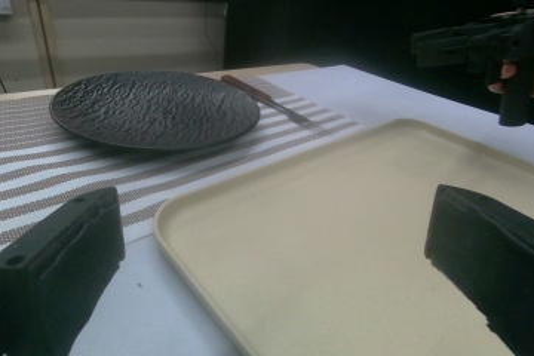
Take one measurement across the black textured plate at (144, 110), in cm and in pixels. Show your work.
Actual size: about 20.3 cm
Opposite edges: (51, 111), (258, 111)
Apparent size = 258 - 51 = 207 px
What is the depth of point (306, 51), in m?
1.30
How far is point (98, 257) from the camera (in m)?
0.08
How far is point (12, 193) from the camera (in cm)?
22.6
